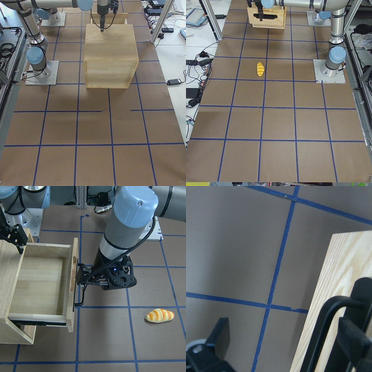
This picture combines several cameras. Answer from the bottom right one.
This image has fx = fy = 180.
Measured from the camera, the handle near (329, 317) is 15.7 cm away.
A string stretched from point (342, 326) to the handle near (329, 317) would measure 2.0 cm.
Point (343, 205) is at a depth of 40.4 cm.
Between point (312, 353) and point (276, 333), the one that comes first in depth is point (312, 353).
